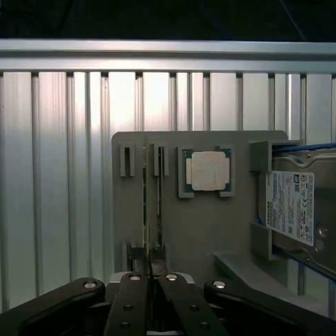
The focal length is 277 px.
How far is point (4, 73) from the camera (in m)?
0.313
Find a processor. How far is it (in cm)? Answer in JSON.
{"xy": [206, 172], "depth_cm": 30.5}
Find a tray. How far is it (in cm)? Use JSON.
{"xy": [201, 230], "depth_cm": 31.9}
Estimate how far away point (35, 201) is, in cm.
31.8
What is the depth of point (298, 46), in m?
0.330
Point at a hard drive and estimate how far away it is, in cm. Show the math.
Position in the image: (310, 209)
Endpoints: (306, 150), (306, 264)
Apparent span = 264 − 150 = 114 px
Actual span ≈ 10.0 cm
Distance = focal length × actual span ÷ apparent span = 277 × 10.0 ÷ 114 = 24.3 cm
